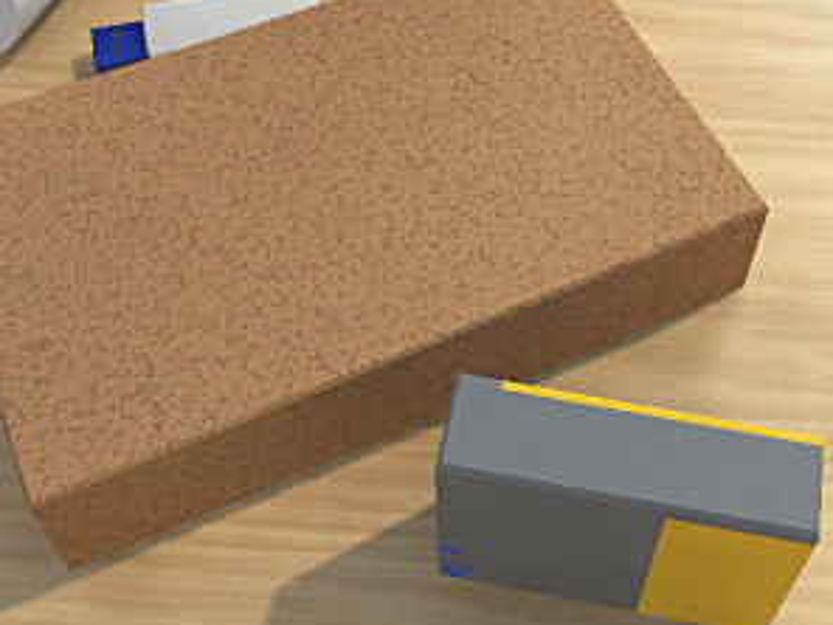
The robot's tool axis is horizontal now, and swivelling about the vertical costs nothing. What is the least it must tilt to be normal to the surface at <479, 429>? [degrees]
90 deg.
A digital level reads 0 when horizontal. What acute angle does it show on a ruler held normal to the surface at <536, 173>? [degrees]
90 deg.
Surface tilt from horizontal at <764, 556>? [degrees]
90 deg.
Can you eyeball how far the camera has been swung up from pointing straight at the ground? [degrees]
32 deg.
